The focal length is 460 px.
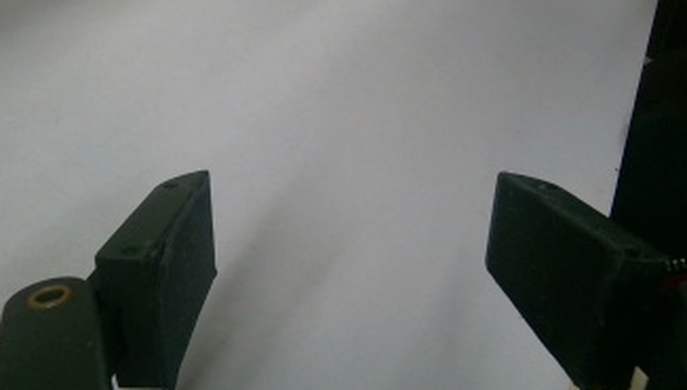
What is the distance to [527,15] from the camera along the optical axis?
253 millimetres

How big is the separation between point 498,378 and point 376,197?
0.071 m

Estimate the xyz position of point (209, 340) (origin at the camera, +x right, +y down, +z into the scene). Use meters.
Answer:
(-0.038, 0.041, 0.125)

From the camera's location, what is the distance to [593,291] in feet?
0.249

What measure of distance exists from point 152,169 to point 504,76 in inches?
6.55

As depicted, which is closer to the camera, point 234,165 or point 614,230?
point 614,230

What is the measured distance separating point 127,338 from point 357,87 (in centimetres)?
14.3

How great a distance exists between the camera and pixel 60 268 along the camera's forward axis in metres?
0.120

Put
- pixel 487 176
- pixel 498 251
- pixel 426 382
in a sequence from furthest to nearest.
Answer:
pixel 487 176
pixel 426 382
pixel 498 251

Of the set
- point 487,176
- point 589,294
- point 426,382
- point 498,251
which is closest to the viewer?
point 589,294

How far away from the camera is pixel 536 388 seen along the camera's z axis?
0.505 feet

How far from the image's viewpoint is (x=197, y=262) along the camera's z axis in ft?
0.283

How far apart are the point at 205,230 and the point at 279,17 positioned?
0.422 feet

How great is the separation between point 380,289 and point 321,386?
0.036 m

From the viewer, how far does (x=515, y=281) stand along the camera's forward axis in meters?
0.097

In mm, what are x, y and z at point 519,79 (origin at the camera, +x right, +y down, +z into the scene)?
(83, -55, 226)

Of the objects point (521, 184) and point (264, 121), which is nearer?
point (521, 184)

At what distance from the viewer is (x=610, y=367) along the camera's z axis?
0.076 metres

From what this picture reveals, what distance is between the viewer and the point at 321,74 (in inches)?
7.30

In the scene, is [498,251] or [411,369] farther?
[411,369]

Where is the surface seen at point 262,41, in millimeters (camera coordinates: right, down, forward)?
(-33, -62, 183)

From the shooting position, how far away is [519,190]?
0.095 m

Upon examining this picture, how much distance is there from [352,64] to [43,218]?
0.426ft
